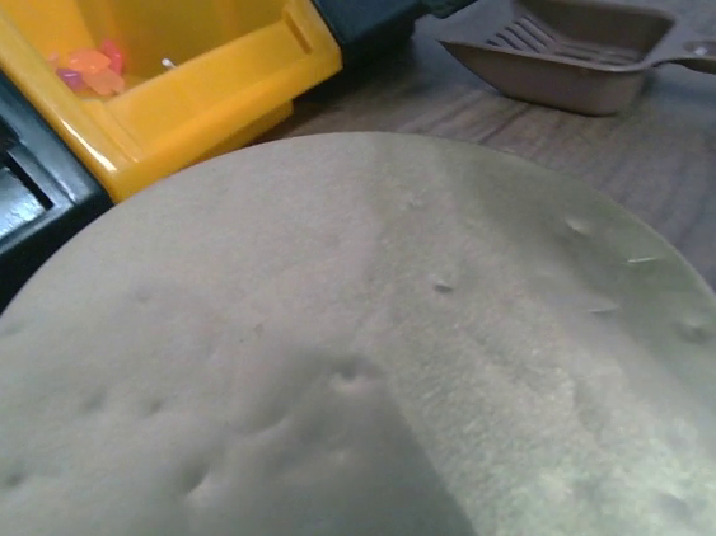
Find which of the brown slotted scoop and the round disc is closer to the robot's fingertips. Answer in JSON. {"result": "round disc"}
